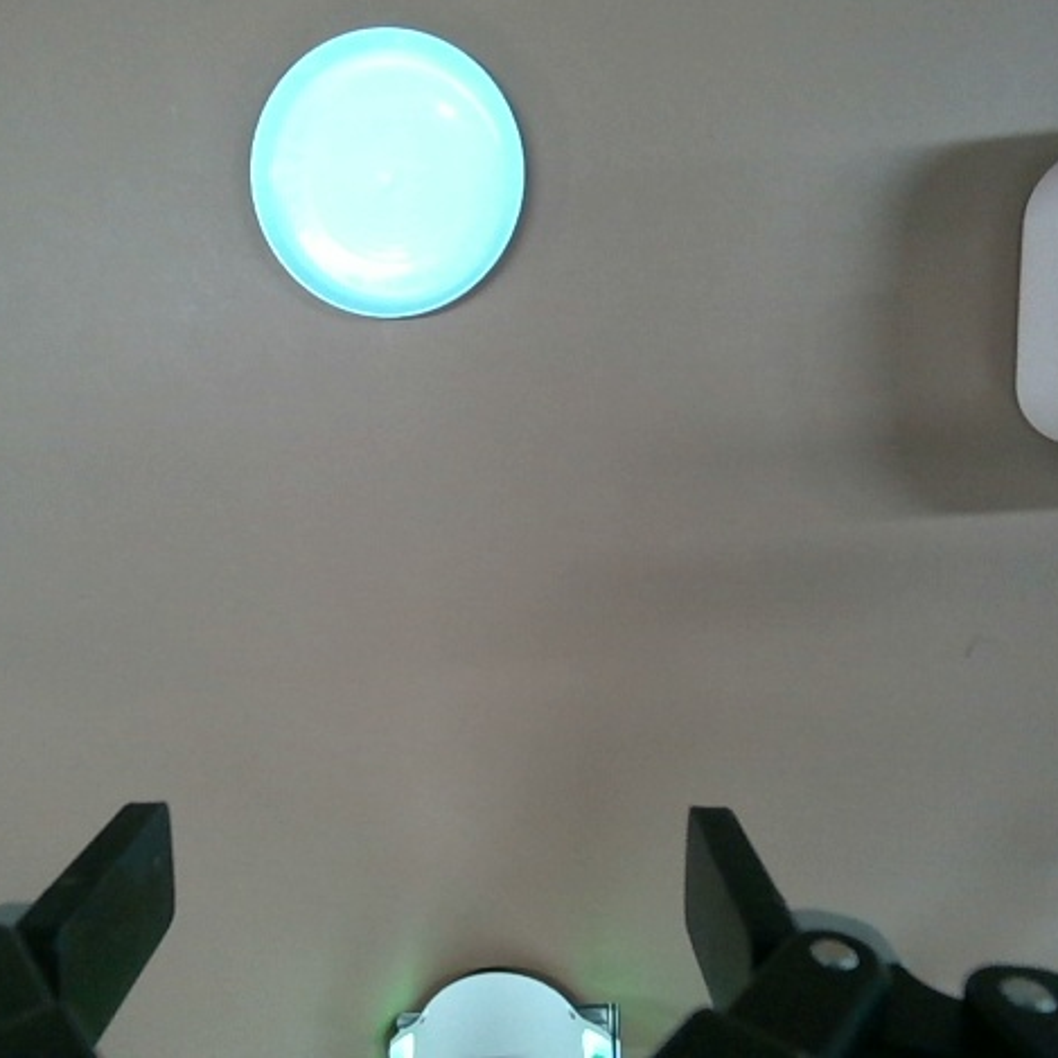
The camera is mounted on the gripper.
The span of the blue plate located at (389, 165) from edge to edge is 18.5 cm.
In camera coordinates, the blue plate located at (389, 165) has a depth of 59.5 cm.
